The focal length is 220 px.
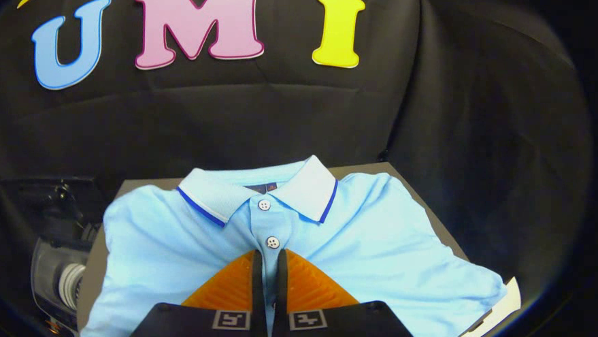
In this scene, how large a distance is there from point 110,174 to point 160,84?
41.5 centimetres

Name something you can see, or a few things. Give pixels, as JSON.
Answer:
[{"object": "brown tabletop", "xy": [377, 169]}, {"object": "light blue polo shirt", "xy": [363, 254]}]

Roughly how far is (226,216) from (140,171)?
642 mm

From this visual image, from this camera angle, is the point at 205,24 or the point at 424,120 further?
the point at 424,120

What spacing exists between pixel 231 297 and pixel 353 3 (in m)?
0.775

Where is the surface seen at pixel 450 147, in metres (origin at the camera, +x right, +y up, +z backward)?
(0.521, 0.075, -0.630)

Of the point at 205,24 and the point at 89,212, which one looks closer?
the point at 205,24

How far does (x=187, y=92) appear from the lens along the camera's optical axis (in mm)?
530

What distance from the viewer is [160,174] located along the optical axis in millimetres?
648

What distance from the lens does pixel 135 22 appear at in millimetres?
340

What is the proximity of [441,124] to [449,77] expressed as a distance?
187 millimetres

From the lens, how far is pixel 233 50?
0.500 metres

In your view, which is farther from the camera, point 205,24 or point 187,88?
point 187,88

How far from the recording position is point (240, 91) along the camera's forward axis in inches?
22.81

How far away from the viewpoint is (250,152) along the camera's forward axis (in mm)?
713

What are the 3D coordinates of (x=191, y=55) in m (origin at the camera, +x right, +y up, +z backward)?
(-0.278, 0.346, -0.471)

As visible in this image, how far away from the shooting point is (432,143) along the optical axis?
2.272ft

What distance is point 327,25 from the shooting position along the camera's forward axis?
517 mm
